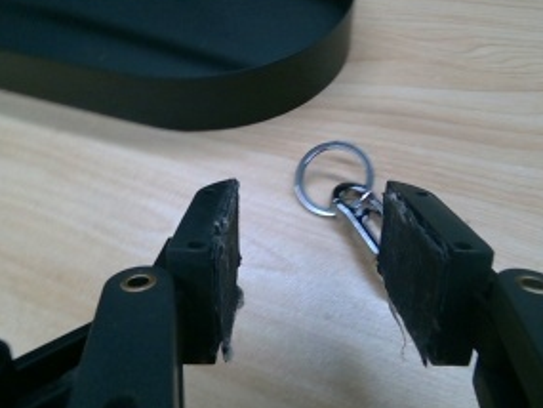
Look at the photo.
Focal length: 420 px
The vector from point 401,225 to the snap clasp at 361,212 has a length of 2.3 in.
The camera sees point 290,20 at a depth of 9.3 in.
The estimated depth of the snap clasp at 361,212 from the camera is 5.9 in.
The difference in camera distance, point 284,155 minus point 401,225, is 3.3 in.
